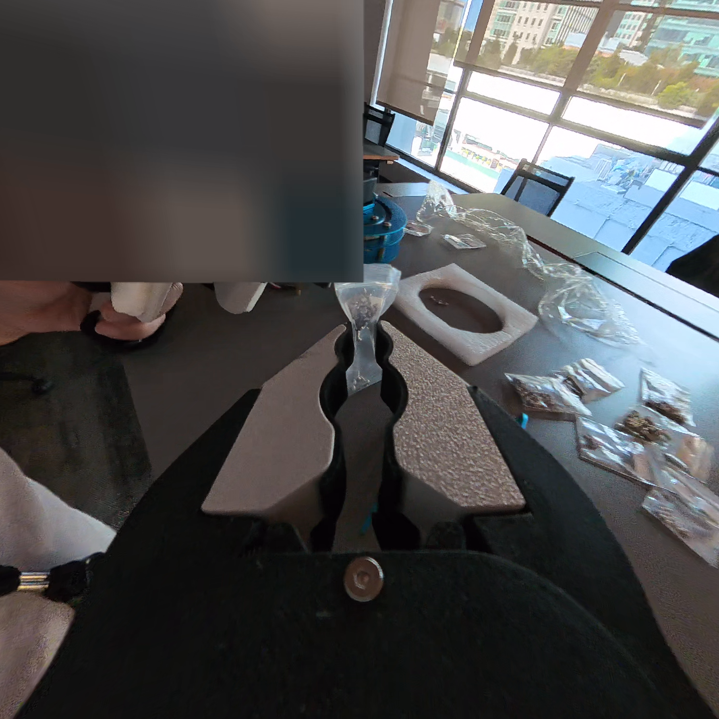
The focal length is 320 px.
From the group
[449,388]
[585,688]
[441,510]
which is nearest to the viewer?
[585,688]

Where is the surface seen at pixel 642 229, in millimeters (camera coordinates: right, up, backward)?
(2446, 1124, -2695)

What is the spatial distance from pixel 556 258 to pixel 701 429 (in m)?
0.31

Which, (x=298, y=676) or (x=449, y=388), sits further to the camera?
(x=449, y=388)

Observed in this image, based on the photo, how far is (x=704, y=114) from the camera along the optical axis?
2.25 m

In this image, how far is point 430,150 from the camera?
418.1 cm

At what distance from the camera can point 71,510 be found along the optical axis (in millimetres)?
216

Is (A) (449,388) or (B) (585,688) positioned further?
(A) (449,388)

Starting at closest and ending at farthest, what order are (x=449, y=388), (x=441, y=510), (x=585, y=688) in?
(x=585, y=688)
(x=441, y=510)
(x=449, y=388)

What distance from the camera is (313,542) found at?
0.528 feet

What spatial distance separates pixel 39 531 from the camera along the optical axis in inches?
6.79

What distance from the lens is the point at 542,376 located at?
28.4 centimetres

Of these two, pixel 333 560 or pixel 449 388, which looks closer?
pixel 333 560

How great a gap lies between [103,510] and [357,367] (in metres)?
1.38

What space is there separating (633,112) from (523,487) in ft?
12.83

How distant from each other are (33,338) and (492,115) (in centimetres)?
435.4

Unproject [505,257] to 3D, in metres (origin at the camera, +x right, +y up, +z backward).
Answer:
(0.212, 0.148, -0.458)

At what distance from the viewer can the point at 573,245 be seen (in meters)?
0.56

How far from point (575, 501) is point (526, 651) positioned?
32 mm

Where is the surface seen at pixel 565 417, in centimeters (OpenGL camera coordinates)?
(16.3, -4.5, -25.2)

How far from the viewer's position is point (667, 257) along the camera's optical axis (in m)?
2.65

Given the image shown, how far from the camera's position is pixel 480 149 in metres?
3.66

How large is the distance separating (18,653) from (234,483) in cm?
16.8
